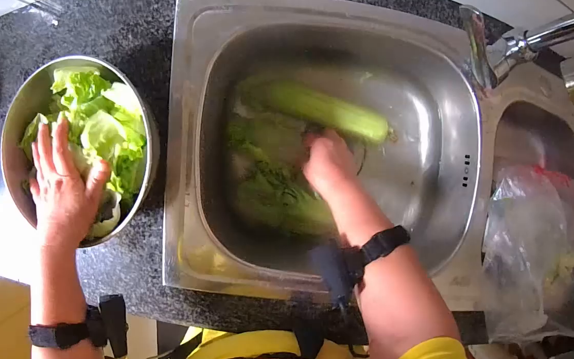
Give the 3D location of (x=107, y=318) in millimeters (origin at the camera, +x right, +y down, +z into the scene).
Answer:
(-186, 147, 273)

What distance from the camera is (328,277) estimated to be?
1.084ft

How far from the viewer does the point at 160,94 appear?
367mm

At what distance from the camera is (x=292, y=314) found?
405mm

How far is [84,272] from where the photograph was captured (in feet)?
1.279

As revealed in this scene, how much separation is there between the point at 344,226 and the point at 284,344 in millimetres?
152

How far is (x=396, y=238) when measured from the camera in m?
0.332

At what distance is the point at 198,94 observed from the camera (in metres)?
0.370

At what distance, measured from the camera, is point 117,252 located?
38.8 cm

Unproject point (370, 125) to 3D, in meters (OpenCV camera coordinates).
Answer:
(0.136, -0.086, 0.493)

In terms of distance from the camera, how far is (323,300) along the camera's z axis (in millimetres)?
406

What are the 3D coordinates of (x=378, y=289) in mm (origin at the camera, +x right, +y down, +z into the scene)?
(99, 108, 306)

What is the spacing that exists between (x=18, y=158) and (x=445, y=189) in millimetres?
628

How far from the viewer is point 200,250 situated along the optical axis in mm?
383

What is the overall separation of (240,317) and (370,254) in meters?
0.201

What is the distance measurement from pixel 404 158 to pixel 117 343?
497mm

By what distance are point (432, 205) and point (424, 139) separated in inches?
4.28

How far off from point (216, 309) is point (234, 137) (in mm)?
257
